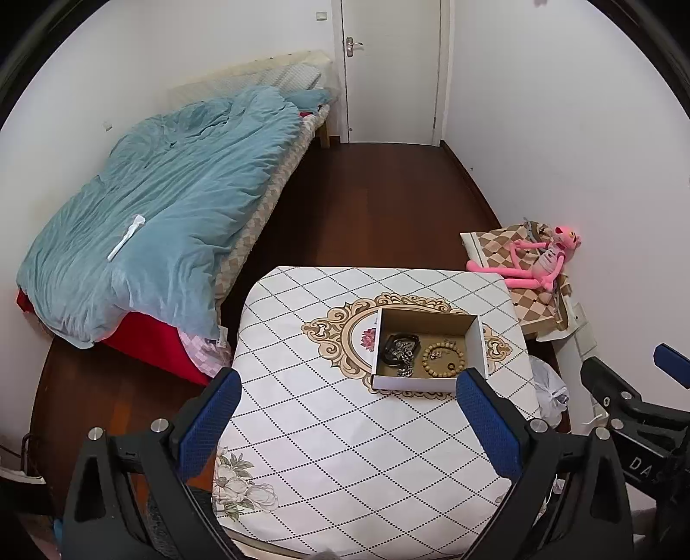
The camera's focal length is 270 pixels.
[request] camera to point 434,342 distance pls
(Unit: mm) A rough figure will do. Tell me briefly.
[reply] The camera sees point 434,342 at a depth of 470 mm.
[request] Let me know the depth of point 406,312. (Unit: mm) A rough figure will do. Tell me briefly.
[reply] The z-distance from the camera to point 406,312 is 440 mm.
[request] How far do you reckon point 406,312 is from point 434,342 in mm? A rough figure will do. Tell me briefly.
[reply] distance from point 406,312 to point 434,342 is roughly 92 mm
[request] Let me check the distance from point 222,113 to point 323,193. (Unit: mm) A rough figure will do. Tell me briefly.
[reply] The 3D distance between point 222,113 and point 323,193 comes to 939 mm.
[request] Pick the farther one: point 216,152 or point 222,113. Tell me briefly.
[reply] Of point 216,152 and point 222,113, the one with the larger depth is point 222,113.
